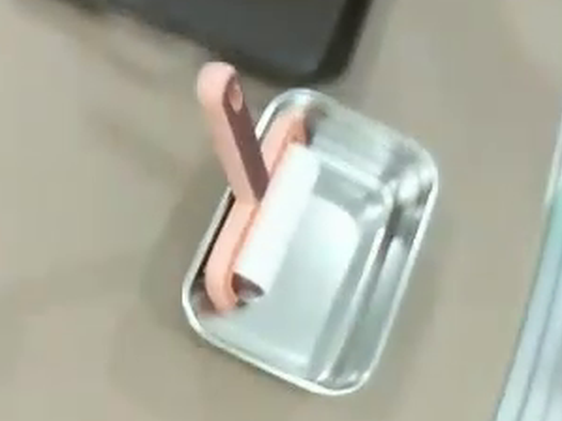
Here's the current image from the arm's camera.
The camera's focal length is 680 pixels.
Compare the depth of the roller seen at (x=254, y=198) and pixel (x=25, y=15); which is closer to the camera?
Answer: The roller seen at (x=254, y=198)
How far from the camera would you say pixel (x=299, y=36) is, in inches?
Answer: 21.2 inches
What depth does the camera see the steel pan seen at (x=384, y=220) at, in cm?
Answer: 50.0 centimeters
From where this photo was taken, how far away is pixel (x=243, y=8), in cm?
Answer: 53.5 centimeters
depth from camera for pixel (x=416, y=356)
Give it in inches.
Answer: 18.7 inches
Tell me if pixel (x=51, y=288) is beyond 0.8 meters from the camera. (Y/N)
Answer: N
